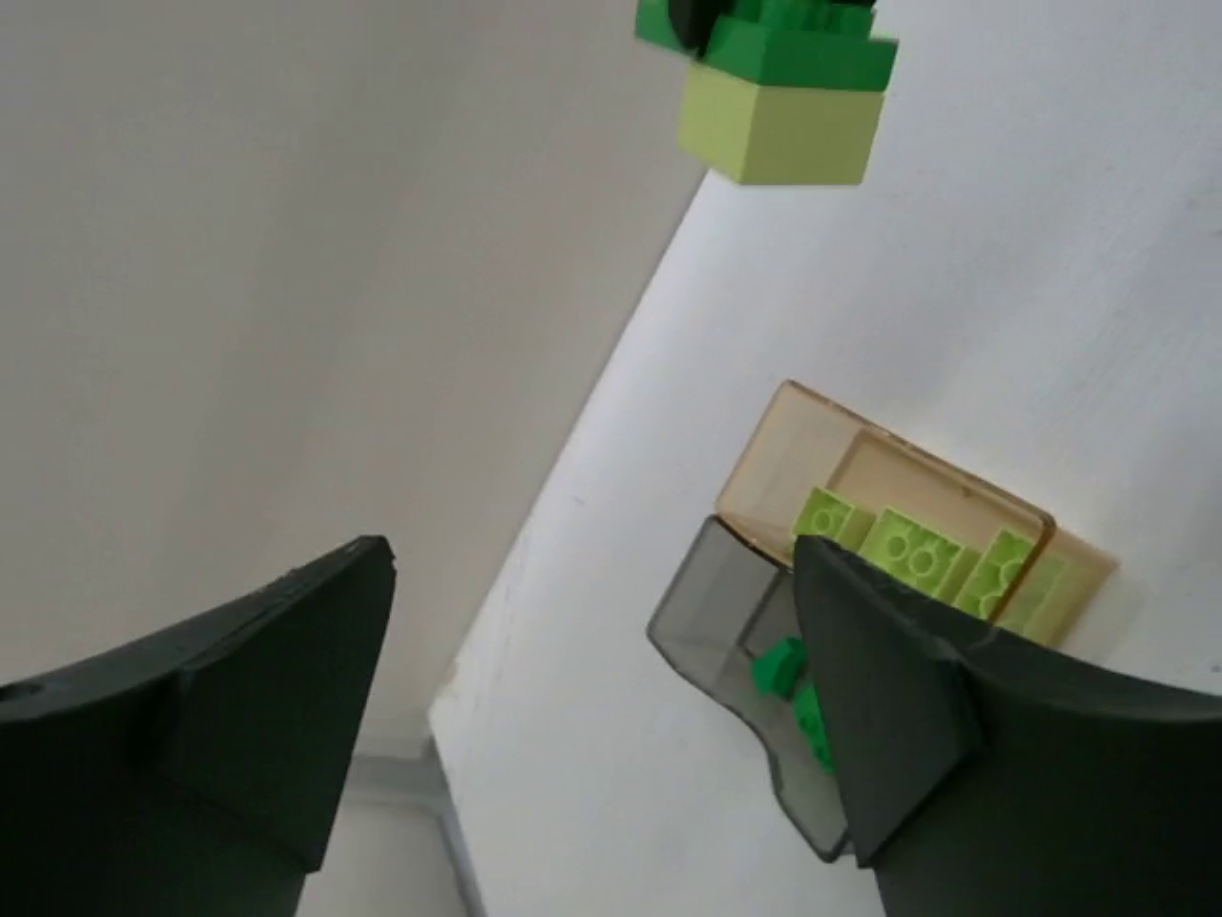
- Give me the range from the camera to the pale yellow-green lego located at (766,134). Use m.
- 0.147 meters
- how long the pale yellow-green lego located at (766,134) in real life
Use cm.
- 4.2 centimeters
